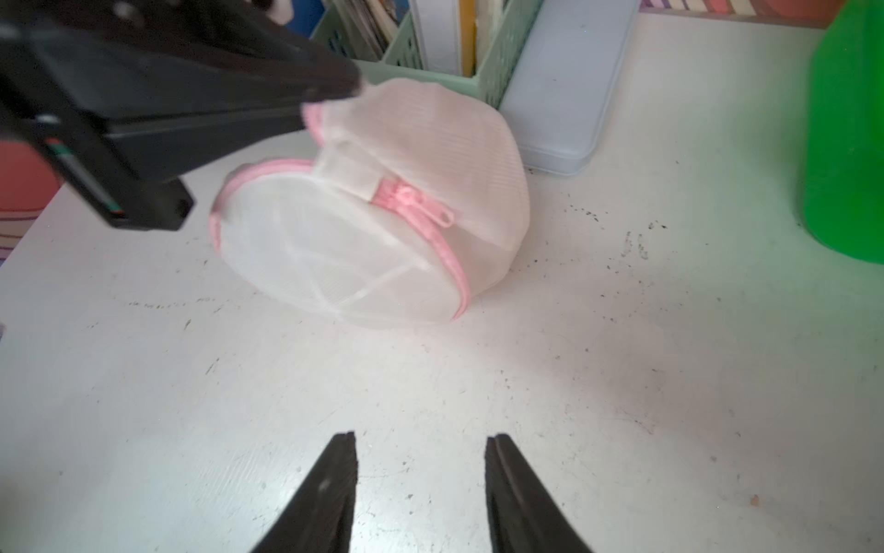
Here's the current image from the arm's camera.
How long is a straight line from the fingertips to the pale blue box at 564,96? Measure in meters.
Answer:
0.296 metres
